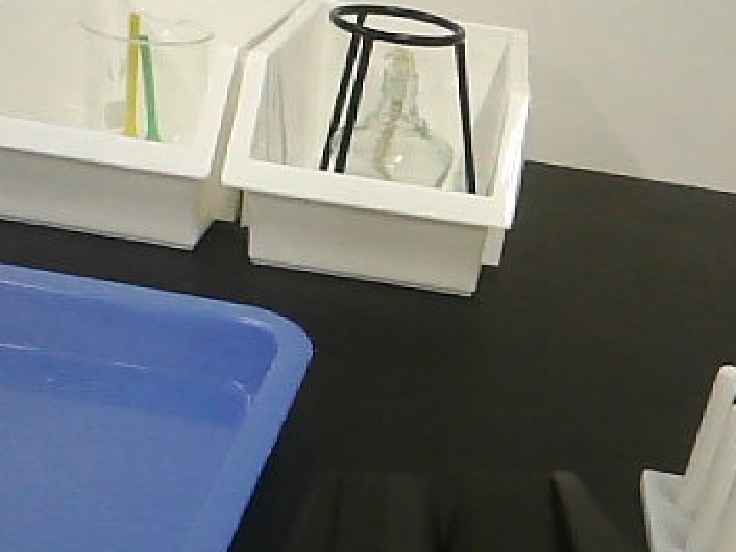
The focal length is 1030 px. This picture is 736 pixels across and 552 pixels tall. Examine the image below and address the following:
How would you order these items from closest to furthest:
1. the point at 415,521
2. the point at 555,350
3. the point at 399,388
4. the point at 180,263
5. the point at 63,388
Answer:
the point at 415,521
the point at 63,388
the point at 399,388
the point at 555,350
the point at 180,263

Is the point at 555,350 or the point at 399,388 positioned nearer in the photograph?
the point at 399,388

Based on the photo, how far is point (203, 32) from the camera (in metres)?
0.745

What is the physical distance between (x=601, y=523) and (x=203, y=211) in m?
0.506

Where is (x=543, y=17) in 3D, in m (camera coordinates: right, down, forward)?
(0.132, -0.195, 0.772)

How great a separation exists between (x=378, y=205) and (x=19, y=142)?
0.624 feet

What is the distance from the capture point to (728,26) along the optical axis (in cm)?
75.3

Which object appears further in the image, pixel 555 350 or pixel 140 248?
pixel 140 248

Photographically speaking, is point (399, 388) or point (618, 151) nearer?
point (399, 388)

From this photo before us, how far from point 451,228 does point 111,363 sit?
18.9 cm

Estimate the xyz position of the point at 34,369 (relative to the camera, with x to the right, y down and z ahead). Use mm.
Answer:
(-143, 41, 460)

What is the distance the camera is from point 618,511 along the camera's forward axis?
412 millimetres

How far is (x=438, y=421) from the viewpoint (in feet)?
1.506

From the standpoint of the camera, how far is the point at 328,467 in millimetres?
421

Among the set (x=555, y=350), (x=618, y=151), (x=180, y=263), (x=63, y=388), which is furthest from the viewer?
(x=618, y=151)

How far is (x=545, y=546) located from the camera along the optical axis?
9.7 cm

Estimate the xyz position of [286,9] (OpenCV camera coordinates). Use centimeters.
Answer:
(-5.6, -18.7, 73.3)

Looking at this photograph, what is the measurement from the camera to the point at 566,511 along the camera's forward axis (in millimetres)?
101

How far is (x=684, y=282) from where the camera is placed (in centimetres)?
63.1

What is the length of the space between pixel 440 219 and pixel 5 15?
28.0 cm

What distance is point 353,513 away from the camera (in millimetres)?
103

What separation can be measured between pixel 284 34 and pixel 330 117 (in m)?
0.107

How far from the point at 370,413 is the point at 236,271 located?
0.149 m
